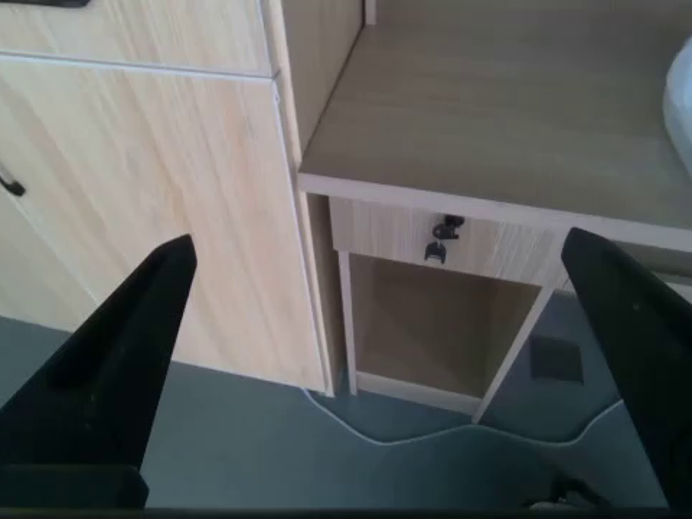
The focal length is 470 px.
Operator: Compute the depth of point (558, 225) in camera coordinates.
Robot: Point (558, 225) sits about 48.4 centimeters away.
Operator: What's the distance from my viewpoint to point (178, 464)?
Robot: Point (178, 464) sits about 99.8 centimeters away.
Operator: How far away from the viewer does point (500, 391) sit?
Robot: 108.6 centimeters or so.
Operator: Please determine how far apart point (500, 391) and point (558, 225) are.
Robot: I get 70.1 centimeters.
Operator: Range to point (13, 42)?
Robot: About 46.4 centimeters.
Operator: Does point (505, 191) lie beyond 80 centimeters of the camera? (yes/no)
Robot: No
